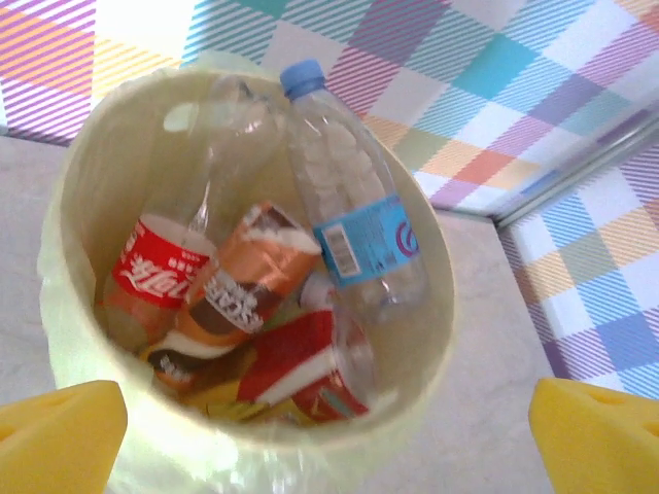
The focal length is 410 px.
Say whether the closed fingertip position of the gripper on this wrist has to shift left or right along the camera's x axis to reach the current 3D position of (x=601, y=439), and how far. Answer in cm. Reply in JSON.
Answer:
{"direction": "right", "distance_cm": 4.8}

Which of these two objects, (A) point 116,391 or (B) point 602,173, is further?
(B) point 602,173

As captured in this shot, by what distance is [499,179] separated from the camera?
0.828 m

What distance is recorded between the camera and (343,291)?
0.977 feet

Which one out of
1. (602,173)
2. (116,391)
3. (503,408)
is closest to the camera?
(116,391)

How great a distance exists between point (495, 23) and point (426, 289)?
0.387 m

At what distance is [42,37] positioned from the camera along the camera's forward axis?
0.412 meters

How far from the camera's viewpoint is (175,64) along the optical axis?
1.534 feet

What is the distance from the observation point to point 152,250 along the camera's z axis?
0.271 metres

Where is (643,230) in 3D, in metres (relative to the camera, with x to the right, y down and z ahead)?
(0.591, -0.034, 0.739)

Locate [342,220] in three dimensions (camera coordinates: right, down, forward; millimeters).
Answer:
(13, -19, 283)

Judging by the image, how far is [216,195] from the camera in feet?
0.978

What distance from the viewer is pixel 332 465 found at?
0.639ft

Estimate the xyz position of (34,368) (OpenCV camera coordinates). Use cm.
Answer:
(-28.8, 12.0, 39.8)

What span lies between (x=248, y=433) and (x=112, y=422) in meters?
0.106

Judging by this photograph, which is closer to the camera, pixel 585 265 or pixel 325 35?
pixel 325 35

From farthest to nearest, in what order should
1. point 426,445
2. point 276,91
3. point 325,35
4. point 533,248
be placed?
point 533,248, point 426,445, point 325,35, point 276,91

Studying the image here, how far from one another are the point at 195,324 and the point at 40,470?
0.197 metres

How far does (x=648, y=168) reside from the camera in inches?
29.15

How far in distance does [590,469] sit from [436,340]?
0.668 feet

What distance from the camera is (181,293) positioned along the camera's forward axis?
285 millimetres

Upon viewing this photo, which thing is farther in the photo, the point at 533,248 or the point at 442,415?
the point at 533,248

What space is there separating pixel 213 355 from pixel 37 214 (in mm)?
348

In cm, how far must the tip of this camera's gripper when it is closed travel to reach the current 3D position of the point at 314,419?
15.9

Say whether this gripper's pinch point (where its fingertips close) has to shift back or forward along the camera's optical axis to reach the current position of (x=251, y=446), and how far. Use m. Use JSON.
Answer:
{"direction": "forward", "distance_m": 0.088}

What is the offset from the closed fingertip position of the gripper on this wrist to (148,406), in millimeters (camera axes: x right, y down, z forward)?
(-75, 32, 78)

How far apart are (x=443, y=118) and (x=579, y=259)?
1.498 ft
